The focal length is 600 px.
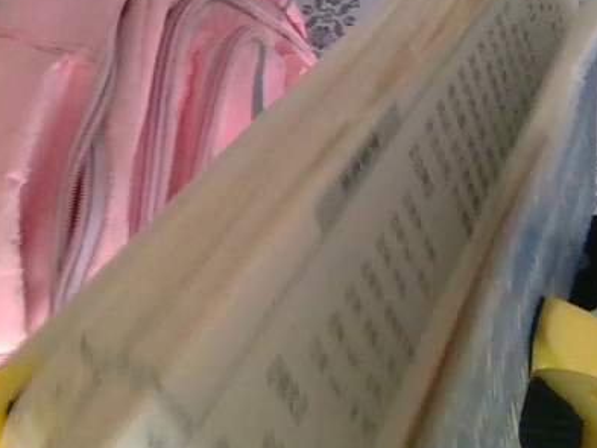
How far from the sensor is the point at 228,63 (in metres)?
0.320

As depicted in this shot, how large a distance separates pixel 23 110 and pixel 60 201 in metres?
0.039

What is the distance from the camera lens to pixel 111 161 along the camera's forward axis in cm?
25.2

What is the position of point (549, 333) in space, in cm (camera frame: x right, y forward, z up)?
(6.8, 16.5, -2.9)

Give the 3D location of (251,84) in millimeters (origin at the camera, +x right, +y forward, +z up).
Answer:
(-28, 357, 85)

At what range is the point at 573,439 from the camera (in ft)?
0.267

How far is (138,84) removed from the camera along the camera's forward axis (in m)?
0.264

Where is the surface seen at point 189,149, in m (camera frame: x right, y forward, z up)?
(-0.057, 0.310, 0.039)

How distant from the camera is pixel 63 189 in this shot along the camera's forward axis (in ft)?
0.800

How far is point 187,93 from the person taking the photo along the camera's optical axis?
0.311 meters

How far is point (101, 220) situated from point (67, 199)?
0.017 m

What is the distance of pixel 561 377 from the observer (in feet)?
0.288

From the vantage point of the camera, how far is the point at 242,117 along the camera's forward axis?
348mm

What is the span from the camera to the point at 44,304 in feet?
0.837
